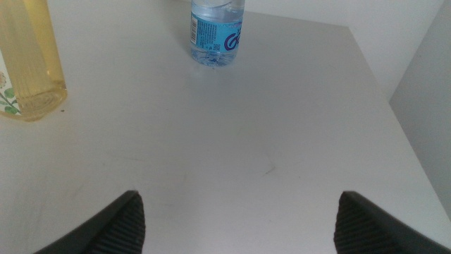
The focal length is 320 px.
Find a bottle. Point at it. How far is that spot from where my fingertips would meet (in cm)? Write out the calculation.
Where the fingertips would meet: pixel (240, 214), depth ≈ 11.9 cm
Bottle: pixel (216, 14), depth ≈ 37.5 cm
Forward = object depth - fingertip depth = 37.5 - 11.9 = 25.6 cm
Right of the fingertips ≈ -1.2 cm
Down from the fingertips ≈ -16.6 cm
Straight-line distance = √(forward² + right² + down²) = √(25.6² + (-1.2)² + (-16.6)²) = 30.5 cm
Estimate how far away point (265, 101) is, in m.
0.39
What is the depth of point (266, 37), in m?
0.53
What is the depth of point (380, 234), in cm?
8.8
